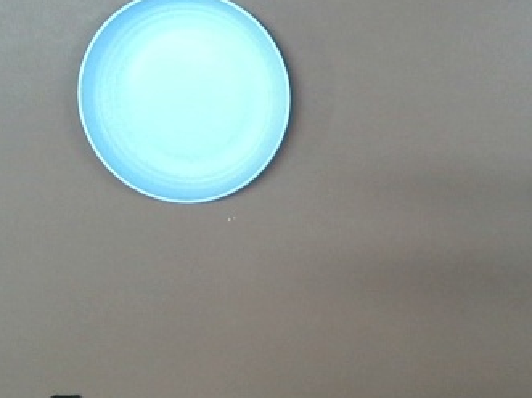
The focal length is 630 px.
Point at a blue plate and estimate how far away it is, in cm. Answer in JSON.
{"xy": [182, 87], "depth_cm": 59.5}
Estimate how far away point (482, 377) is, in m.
0.669
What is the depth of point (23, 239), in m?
0.625
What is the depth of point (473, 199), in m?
0.633
